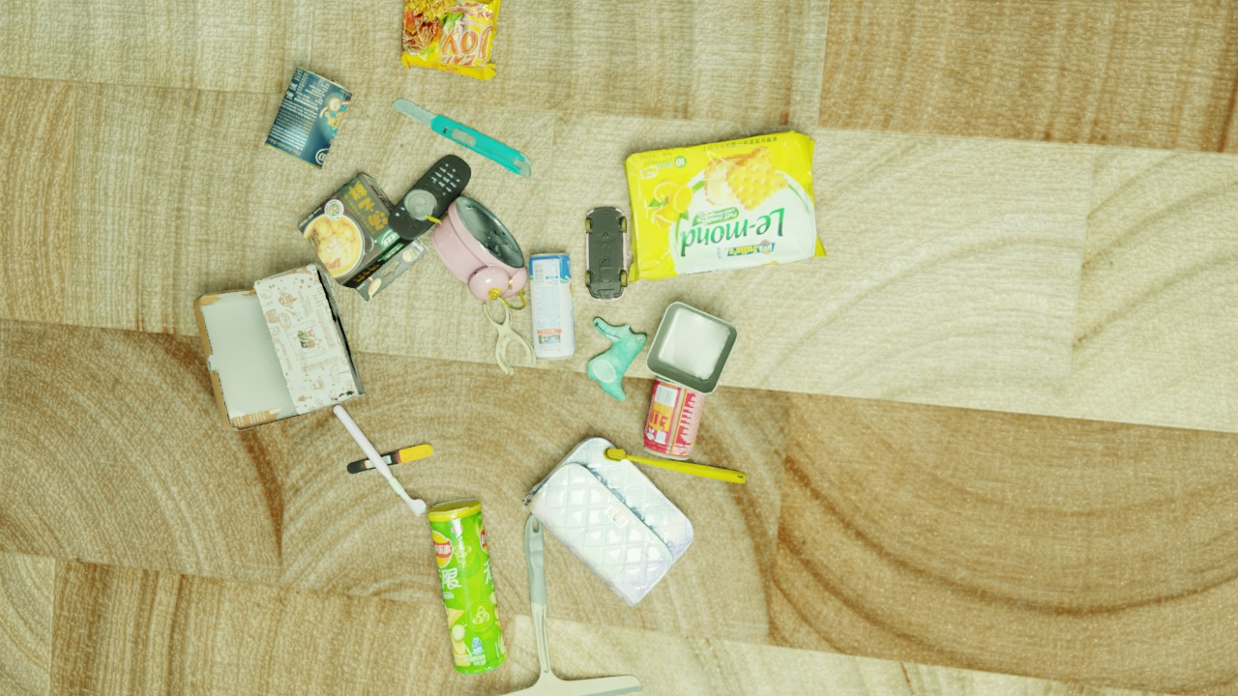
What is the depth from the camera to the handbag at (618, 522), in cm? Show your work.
Opposite edges: (555, 467), (668, 572)
Actual size parallel to the image plane ≈ 19.5 cm
Size in pixels = √((668 - 555)² + (572 - 467)²) = 154 px
Focal length ≈ 890 px
Distance = focal length · actual size / size in pixels = 890 · 19.5 / 154 = 112.7 cm
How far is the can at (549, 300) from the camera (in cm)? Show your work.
Opposite edges: (548, 254), (555, 359)
Actual size parallel to the image plane ≈ 13.5 cm
Size in pixels = √((555 - 548)² + (359 - 254)²) = 105 px
Distance = focal length · actual size / size in pixels = 890 · 13.5 / 105 = 114.4 cm
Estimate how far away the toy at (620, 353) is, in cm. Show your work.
Opposite edges: (627, 324), (603, 390)
Actual size parallel to the image plane ≈ 9.0 cm
Size in pixels = √((627 - 603)² + (390 - 324)²) = 70 px
Distance = focal length · actual size / size in pixels = 890 · 9.0 / 70 = 114.4 cm
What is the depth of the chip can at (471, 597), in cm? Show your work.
Opposite edges: (452, 501), (482, 673)
Actual size parallel to the image plane ≈ 22.8 cm
Size in pixels = √((482 - 452)² + (673 - 501)²) = 175 px
Distance = focal length · actual size / size in pixels = 890 · 22.8 / 175 = 116.0 cm
